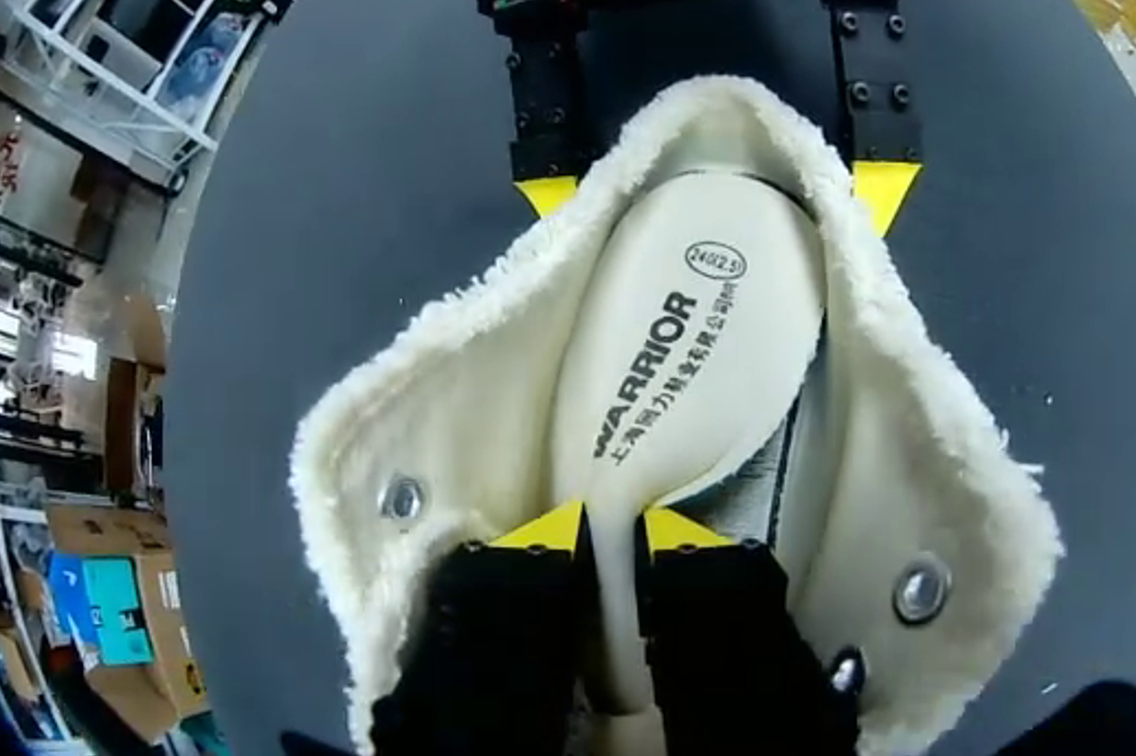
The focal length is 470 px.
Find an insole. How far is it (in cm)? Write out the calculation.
Position in the image: (691, 348)
Opposite edges: (556, 390), (734, 469)
Span in the image = √((734 − 556)² + (469 − 390)²) = 195 px
Actual span ≈ 4.6 cm
Distance from the camera = focal length × actual span ÷ span in the image = 470 × 4.6 ÷ 195 = 11.1 cm
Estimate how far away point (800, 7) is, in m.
0.162
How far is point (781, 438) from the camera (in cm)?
10.1
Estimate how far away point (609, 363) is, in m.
0.108
